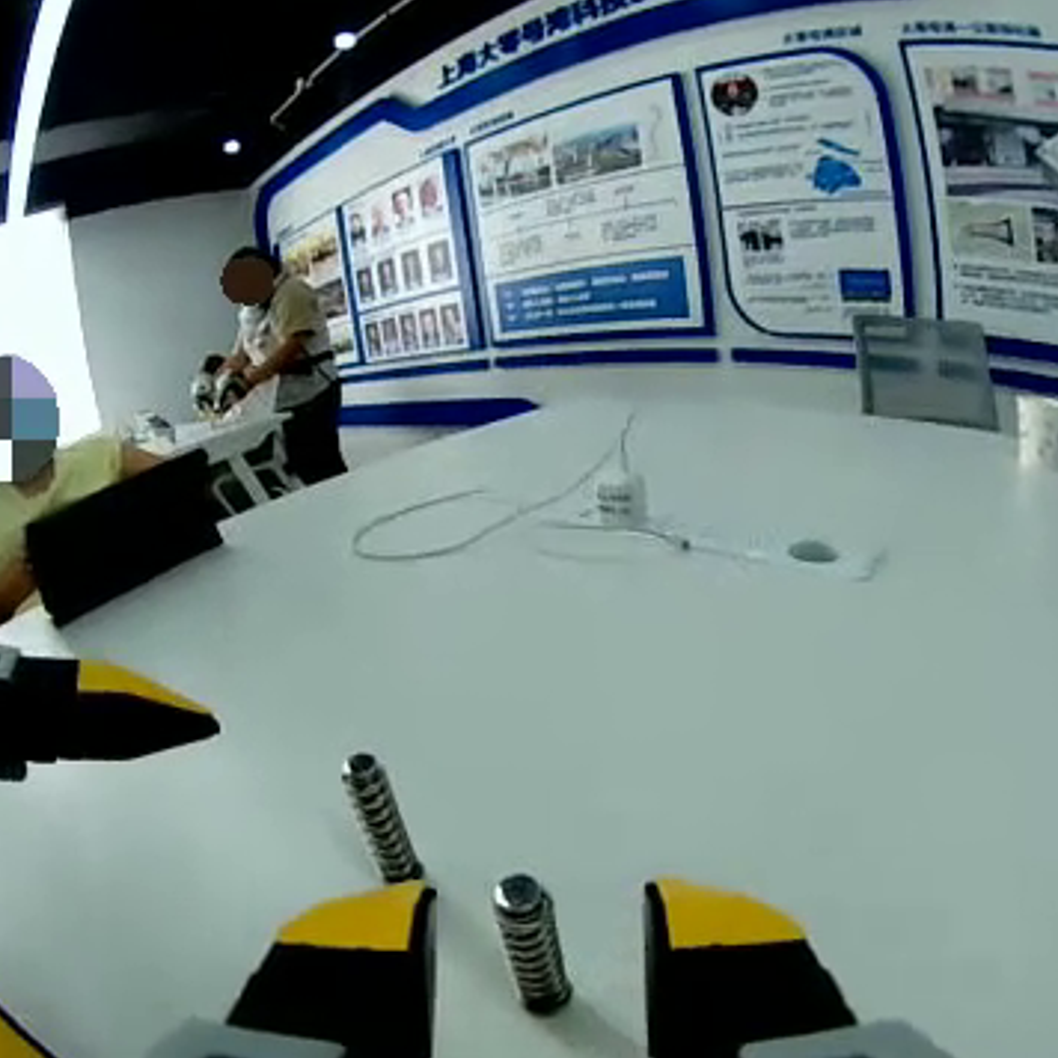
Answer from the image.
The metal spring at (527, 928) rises 0.057 meters from the table.
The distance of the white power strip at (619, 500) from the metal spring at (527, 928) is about 0.409 meters.
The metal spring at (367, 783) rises 0.056 meters from the table.
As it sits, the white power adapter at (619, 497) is 0.040 meters tall.
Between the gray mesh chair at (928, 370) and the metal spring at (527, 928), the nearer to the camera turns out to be the metal spring.
